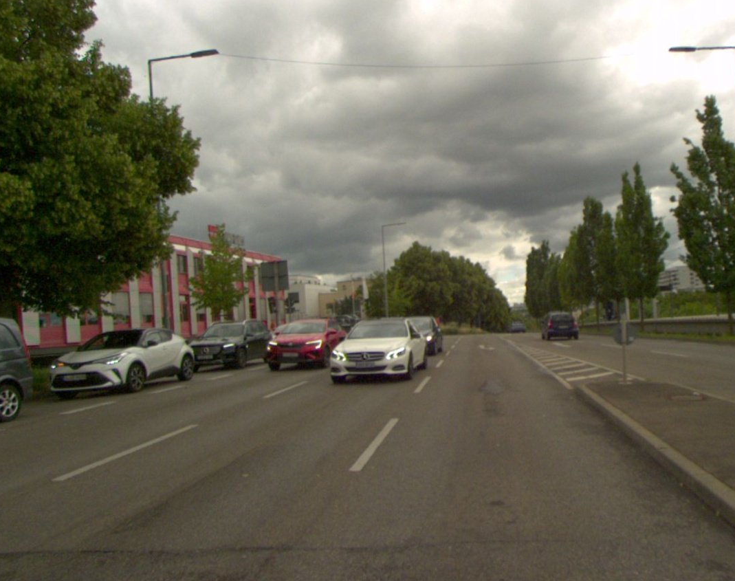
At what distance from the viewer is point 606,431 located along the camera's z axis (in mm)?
7765

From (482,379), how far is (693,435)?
326 inches

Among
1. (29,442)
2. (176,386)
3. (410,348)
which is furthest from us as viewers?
(176,386)

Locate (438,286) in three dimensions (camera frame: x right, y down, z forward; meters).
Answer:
(9.17, -0.41, 73.62)

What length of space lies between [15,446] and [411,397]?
248 inches

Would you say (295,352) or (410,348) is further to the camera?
(295,352)

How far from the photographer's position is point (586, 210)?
46132mm

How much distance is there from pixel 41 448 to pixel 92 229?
306 inches

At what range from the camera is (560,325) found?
103 feet

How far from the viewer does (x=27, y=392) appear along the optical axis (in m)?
12.2

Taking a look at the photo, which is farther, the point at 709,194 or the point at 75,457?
the point at 709,194

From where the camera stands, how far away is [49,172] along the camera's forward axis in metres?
15.6

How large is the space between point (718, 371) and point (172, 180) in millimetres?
15850

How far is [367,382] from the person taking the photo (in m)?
15.4

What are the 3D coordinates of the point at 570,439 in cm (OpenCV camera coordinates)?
(261, 188, 747)

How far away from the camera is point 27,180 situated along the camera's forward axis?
15.5m

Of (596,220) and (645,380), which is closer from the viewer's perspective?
(645,380)

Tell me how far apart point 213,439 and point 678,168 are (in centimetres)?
2466

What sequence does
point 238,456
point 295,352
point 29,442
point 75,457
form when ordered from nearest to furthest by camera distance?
1. point 238,456
2. point 75,457
3. point 29,442
4. point 295,352

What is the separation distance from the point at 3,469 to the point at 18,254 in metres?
8.74

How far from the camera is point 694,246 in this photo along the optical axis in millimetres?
24324

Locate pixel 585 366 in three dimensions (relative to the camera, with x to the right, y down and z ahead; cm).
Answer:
(624, 212, 1668)

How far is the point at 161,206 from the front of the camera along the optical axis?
2175 cm
